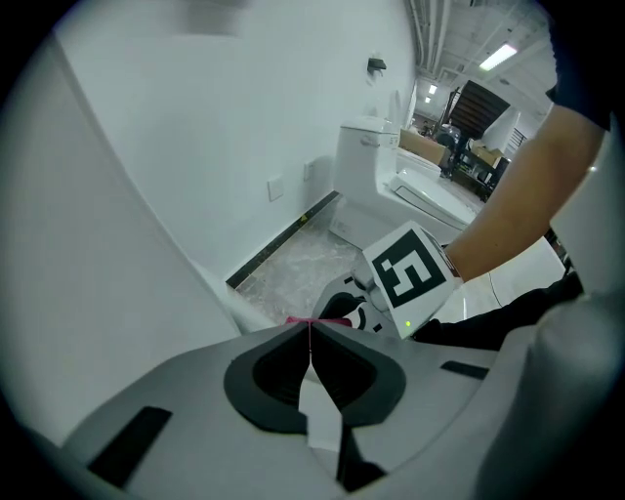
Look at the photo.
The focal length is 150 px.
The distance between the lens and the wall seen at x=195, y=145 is 25 cm.
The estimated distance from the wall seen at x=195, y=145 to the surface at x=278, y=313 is 65 cm.
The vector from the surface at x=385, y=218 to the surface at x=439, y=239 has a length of 26 cm.
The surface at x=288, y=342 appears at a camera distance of 8 cm.
